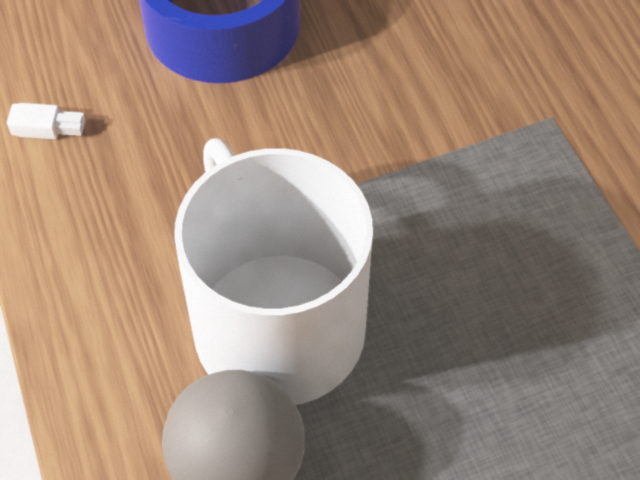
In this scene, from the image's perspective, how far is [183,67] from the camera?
0.699 metres

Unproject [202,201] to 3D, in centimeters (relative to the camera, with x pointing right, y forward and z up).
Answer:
(-5.6, 55.5, 1.8)

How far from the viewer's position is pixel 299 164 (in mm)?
559

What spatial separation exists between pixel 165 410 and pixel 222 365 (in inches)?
1.75

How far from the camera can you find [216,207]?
57.1cm

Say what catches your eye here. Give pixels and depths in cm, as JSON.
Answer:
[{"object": "mug", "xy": [276, 260], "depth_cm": 63.2}]

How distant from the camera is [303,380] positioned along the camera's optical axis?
0.568 metres

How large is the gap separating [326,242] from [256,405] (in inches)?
4.61

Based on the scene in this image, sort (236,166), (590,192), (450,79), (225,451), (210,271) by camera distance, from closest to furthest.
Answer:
(225,451) < (236,166) < (210,271) < (590,192) < (450,79)

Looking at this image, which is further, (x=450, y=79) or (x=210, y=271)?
(x=450, y=79)

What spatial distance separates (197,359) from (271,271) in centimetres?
6.3

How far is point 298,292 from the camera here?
2.038ft

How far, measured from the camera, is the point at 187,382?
1.963 ft

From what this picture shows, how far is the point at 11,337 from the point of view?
0.612 metres

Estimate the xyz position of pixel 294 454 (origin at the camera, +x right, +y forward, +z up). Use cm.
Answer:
(-1.2, 52.8, -9.8)

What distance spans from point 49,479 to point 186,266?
13.8 centimetres

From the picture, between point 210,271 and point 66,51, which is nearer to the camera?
point 210,271

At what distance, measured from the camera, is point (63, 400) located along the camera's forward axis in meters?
0.593
